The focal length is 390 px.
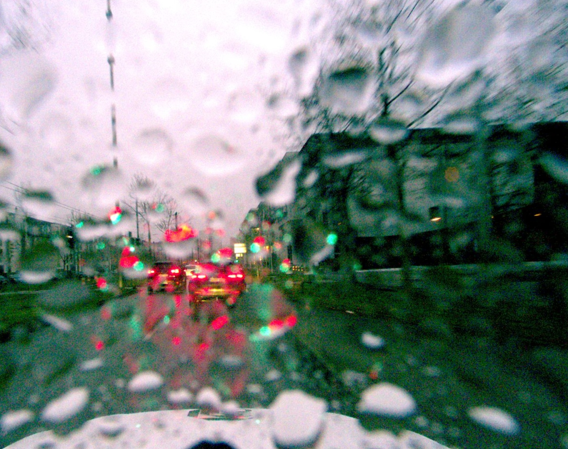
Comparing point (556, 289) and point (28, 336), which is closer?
point (28, 336)

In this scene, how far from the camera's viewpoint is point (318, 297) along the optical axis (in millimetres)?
12990

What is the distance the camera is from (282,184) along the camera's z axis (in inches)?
691

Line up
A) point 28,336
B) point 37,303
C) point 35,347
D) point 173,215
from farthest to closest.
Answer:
point 173,215 > point 37,303 > point 28,336 > point 35,347

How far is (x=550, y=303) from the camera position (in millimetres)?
11212

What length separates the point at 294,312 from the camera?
10966 mm

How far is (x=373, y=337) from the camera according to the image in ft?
23.7

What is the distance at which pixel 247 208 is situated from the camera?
6676cm

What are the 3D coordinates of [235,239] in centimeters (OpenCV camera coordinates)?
(-869, 254, 6652)

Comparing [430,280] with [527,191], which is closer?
[527,191]

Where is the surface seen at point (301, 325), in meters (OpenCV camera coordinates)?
(0.33, 2.26, 8.87)

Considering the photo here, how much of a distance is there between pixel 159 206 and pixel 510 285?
25.3 metres

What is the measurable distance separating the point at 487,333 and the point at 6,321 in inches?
392

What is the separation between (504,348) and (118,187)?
1943 cm

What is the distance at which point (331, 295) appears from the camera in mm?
13700

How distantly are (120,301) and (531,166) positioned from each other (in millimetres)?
16069

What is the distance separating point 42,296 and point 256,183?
5156cm

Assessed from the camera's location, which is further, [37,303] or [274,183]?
[274,183]

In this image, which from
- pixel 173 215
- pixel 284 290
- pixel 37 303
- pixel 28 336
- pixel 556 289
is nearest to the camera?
pixel 28 336

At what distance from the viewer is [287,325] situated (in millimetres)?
9004

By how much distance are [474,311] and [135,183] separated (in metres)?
29.0

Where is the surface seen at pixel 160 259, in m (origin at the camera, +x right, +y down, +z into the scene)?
(-6.44, 1.76, 19.18)

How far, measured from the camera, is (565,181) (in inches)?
649
